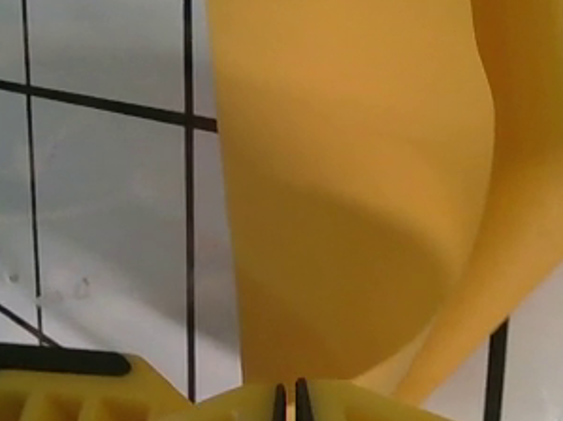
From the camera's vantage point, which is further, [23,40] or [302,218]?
[23,40]

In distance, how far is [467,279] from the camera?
0.495 ft

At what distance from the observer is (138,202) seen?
23.7cm

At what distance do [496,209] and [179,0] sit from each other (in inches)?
4.30

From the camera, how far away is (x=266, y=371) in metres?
0.197

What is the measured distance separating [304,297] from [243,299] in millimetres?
22

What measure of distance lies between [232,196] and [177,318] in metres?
0.057

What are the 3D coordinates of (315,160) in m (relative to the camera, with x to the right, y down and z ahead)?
(0.008, -0.012, 0.170)

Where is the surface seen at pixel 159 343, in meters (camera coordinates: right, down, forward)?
(-0.039, 0.042, 0.242)

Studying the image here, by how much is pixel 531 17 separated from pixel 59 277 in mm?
209

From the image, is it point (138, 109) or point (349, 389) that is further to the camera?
point (138, 109)

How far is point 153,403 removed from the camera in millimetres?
146

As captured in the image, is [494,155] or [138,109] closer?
[494,155]

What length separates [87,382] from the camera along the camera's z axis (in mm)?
149

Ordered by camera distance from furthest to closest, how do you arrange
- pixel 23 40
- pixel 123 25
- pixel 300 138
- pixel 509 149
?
pixel 23 40 > pixel 123 25 > pixel 300 138 > pixel 509 149

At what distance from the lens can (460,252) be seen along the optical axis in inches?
5.88

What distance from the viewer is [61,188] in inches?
10.72

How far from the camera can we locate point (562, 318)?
0.460ft

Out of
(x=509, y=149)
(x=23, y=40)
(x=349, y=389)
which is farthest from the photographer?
(x=23, y=40)

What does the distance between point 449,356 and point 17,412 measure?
88mm

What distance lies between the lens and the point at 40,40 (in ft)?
0.871

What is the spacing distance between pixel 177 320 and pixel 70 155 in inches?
2.97

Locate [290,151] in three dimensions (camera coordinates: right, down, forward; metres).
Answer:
(0.002, -0.014, 0.175)
